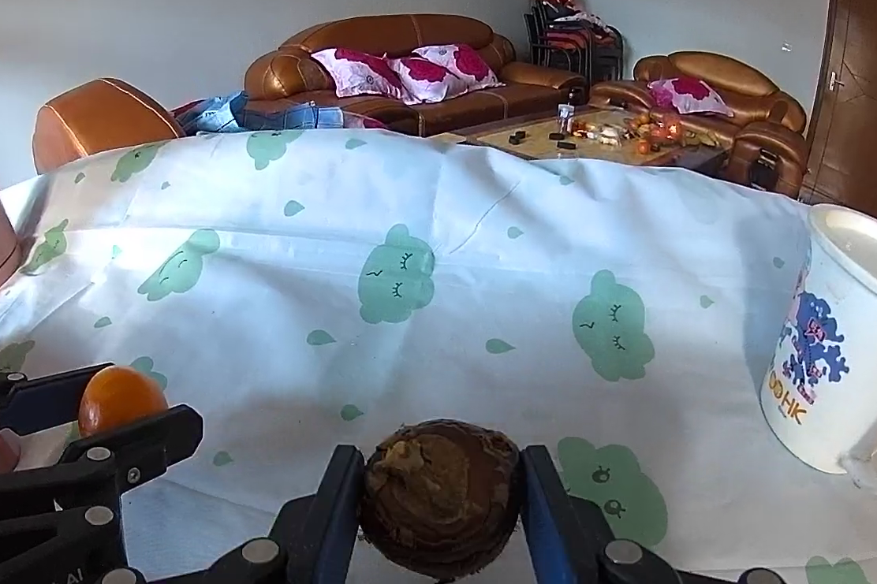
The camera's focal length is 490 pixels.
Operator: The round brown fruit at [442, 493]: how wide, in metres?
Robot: 0.035
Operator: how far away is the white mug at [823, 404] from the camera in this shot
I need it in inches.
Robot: 6.0
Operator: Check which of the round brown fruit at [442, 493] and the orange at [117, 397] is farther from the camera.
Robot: orange
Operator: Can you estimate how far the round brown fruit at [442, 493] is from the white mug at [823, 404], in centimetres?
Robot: 16.9
